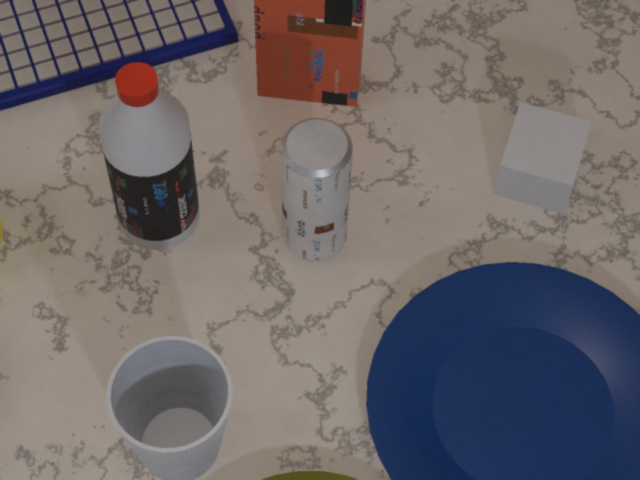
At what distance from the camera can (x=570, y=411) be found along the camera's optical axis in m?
1.044

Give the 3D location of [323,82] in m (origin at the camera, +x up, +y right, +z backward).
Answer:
(0.134, 0.003, -1.160)

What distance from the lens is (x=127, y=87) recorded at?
96.2 centimetres

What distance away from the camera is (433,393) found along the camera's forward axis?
1.049m

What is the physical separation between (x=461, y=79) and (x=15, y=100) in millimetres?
388

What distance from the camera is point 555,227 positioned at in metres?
1.129

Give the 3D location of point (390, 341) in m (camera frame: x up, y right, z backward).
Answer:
(-0.079, 0.055, -1.058)

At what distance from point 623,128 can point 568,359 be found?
0.232 m

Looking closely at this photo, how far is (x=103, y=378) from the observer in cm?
105.5

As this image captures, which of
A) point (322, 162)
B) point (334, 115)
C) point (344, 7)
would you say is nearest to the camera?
point (322, 162)

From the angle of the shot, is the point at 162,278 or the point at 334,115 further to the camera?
the point at 334,115

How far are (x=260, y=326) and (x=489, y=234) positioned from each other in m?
0.206

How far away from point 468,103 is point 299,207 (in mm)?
230

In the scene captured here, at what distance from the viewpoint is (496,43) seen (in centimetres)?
122.3

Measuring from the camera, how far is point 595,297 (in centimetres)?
108.1

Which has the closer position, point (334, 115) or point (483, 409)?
point (483, 409)

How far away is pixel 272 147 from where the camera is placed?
3.817 feet
